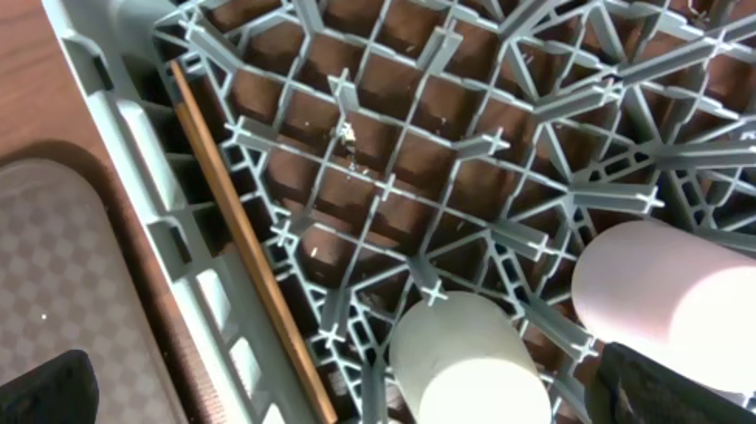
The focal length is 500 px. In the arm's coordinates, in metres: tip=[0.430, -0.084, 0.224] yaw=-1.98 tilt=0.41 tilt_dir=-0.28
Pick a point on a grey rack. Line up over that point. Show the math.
Grey rack: pixel (643, 143)
Going straight down, the gripper lands at: (356, 257)
Offset right in the image ≈ 0.172 m
Offset up in the image ≈ 0.071 m
Image right, in the arm's axes = (cos(yaw), sin(yaw)) = (cos(-1.98), sin(-1.98)) = (-0.398, -0.917)
Image up, in the arm's axes = (-sin(yaw), cos(yaw)) = (0.917, -0.398)
Move = offset right * image right + offset up * image up = 0.172 * (-0.398, -0.917) + 0.071 * (0.917, -0.398) = (-0.003, -0.186) m
Target = tip + move = (0.430, -0.084) + (-0.003, -0.186) = (0.427, -0.270) m
Length of the move = sqrt((-0.003)^2 + (-0.186)^2) = 0.186 m
Lined up before the move (within 0.02 m)? 0.186 >= 0.02, so no
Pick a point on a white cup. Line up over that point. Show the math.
White cup: pixel (474, 395)
Going straight down, the gripper lands at: (356, 257)
Offset right in the image ≈ 0.055 m
Offset up in the image ≈ -0.049 m
Image right, in the arm's axes = (cos(yaw), sin(yaw)) = (cos(-1.98), sin(-1.98)) = (-0.398, -0.917)
Image up, in the arm's axes = (-sin(yaw), cos(yaw)) = (0.917, -0.398)
Move = offset right * image right + offset up * image up = 0.055 * (-0.398, -0.917) + (-0.049) * (0.917, -0.398) = (-0.067, -0.031) m
Target = tip + move = (0.430, -0.084) + (-0.067, -0.031) = (0.363, -0.115) m
Length of the move = sqrt((-0.067)^2 + (-0.031)^2) = 0.074 m
Lined up before the move (within 0.02 m)? 0.074 >= 0.02, so no
